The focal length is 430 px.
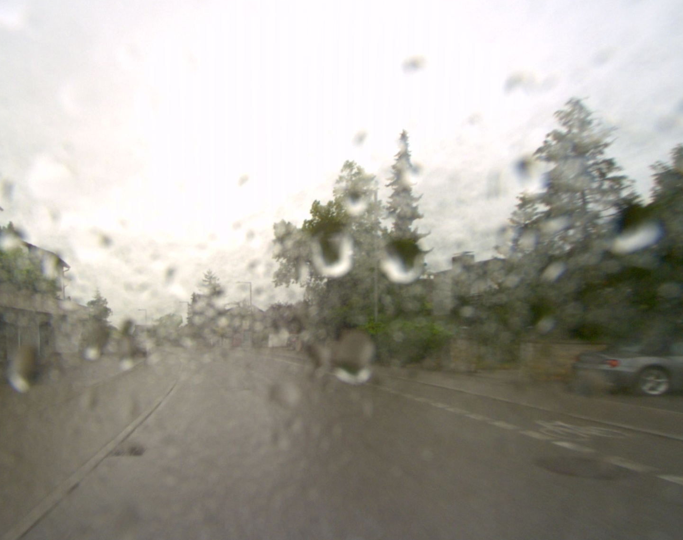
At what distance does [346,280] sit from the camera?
80.4ft

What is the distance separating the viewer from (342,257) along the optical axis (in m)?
24.1

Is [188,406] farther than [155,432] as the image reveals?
Yes

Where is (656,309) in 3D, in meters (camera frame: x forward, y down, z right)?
(13.09, 1.18, 7.77)

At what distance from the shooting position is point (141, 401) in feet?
34.5

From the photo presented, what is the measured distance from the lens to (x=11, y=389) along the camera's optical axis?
34.8 feet

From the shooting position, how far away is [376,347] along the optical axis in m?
20.6

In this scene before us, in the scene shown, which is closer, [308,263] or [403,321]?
[403,321]

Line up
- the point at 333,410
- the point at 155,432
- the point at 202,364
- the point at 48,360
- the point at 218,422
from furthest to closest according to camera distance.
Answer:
the point at 202,364
the point at 48,360
the point at 333,410
the point at 218,422
the point at 155,432

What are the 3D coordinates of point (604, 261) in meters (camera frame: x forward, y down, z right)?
(13.50, -0.05, 6.71)

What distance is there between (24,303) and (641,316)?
20448 mm

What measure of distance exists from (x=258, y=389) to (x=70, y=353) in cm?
2060

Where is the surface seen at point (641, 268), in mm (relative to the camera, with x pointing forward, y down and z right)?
(13485, 138, 7539)

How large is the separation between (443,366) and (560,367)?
6465 mm

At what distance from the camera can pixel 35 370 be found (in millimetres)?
15717

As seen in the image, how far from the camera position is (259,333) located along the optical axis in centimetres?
4972

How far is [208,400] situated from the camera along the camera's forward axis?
35.5 feet

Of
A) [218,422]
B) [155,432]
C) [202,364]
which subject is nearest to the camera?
[155,432]

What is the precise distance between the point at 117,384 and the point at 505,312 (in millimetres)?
17901

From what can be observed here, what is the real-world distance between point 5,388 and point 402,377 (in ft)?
42.4

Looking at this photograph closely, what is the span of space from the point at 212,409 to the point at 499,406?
6.38m

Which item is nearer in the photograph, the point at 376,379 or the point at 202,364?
the point at 376,379

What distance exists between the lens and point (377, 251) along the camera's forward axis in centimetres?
2123
